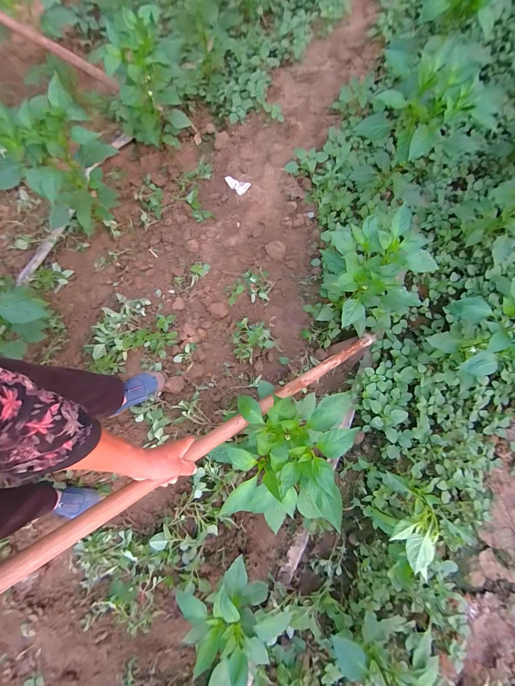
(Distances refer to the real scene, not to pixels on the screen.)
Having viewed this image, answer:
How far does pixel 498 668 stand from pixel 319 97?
2143 millimetres

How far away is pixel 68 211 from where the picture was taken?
109.0cm

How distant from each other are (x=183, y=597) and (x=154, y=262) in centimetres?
104.2

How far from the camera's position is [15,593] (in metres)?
0.823

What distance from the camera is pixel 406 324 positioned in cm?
105.9

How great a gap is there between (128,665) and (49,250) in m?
1.433

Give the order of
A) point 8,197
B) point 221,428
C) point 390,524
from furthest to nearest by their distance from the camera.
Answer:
point 8,197 → point 390,524 → point 221,428

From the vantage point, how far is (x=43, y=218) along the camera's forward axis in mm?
1125

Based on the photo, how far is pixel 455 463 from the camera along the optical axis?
877 millimetres

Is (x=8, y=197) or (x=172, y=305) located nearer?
(x=172, y=305)

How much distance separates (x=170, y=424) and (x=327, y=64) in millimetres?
1695

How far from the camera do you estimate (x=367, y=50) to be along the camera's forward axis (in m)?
1.302

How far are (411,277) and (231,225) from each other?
29.18 inches

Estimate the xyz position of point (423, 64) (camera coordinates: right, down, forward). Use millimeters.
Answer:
(468, -785, 782)

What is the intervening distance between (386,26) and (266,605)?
2.389m

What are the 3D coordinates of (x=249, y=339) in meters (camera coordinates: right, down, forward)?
(-0.029, -0.011, 1.018)

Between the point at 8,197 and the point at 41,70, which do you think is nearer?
the point at 41,70

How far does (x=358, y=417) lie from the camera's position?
1.008 m

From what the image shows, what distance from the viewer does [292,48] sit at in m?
1.238

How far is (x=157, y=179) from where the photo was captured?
1.137 meters

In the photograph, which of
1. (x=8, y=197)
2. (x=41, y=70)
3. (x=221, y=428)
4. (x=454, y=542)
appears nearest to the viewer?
(x=221, y=428)

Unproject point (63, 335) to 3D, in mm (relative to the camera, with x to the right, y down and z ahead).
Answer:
(-716, -26, 1028)

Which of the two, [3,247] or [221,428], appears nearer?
[221,428]
